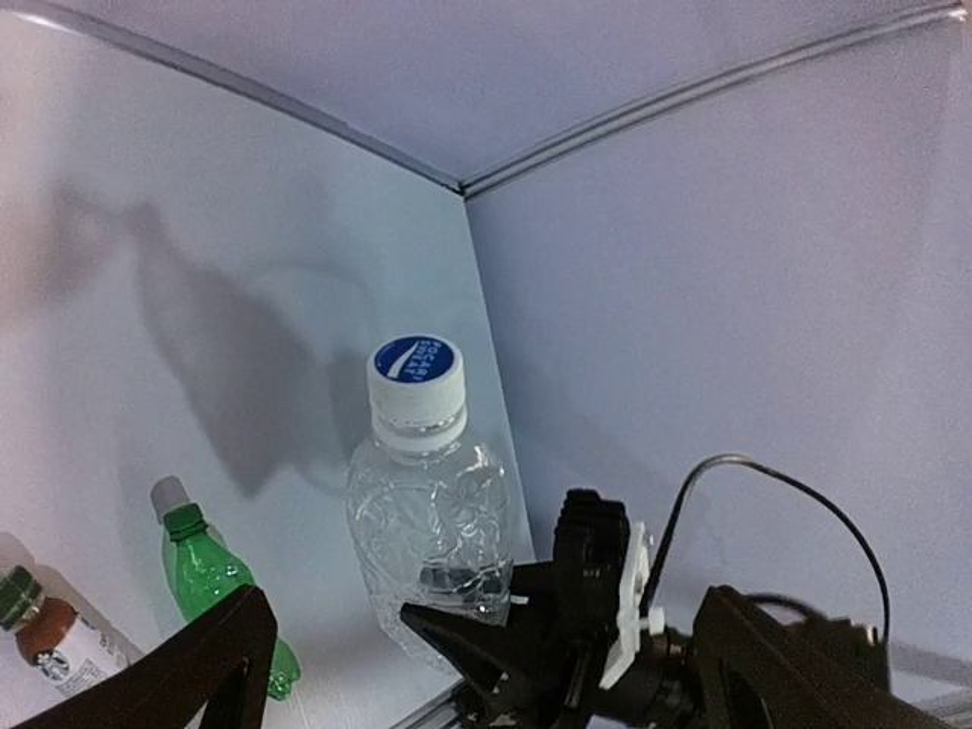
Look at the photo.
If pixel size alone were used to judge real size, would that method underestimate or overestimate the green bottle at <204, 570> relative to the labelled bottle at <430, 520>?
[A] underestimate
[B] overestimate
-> A
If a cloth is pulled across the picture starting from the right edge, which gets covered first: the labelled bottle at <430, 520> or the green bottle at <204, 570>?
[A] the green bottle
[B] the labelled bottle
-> B
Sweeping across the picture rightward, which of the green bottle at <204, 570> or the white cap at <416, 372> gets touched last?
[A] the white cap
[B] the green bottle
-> A
